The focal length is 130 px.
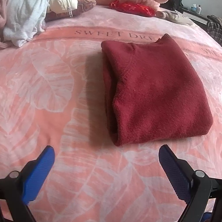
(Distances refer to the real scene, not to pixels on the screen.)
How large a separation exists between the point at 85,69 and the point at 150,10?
73.5 cm

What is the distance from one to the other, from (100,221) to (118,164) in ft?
0.33

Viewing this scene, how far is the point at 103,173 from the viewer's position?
0.20 metres

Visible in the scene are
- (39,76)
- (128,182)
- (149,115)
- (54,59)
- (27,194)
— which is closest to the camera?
(27,194)

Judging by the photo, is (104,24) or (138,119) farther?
(104,24)

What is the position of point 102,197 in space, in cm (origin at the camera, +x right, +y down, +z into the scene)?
(-1.2, 13.2, 17.5)

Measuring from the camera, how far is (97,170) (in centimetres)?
20.2

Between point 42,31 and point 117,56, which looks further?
point 42,31

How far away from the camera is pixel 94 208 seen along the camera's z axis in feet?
0.53

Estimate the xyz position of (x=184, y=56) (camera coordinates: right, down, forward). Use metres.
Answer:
(0.189, -0.139, 0.289)

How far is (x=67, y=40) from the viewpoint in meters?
0.42

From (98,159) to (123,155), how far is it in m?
0.04

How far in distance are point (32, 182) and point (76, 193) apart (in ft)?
0.44

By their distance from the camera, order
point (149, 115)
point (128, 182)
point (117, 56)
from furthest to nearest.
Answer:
point (117, 56) → point (149, 115) → point (128, 182)

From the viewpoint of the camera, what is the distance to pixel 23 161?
0.635ft

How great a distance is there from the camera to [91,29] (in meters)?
0.48

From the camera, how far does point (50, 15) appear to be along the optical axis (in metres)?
0.49

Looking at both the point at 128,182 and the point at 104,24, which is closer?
the point at 128,182

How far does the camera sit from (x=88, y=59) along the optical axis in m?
0.35

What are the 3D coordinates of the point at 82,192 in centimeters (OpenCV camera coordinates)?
(-4.3, 12.6, 17.6)

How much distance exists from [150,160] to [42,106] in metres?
0.24

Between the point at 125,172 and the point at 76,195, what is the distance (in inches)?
3.40

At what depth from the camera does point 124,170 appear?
8.11 inches
